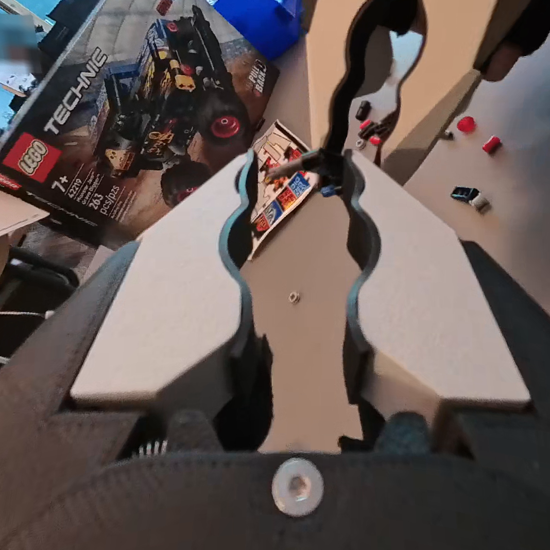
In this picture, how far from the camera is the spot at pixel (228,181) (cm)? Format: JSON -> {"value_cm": 11.3}
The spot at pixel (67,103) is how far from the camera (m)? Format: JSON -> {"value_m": 0.327}
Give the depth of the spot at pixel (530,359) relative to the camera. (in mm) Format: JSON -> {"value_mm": 69}
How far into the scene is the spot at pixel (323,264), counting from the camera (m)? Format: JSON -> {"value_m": 0.298}
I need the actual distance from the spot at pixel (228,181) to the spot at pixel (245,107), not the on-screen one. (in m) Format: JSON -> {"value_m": 0.366}
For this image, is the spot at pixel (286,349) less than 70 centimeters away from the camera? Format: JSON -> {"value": true}
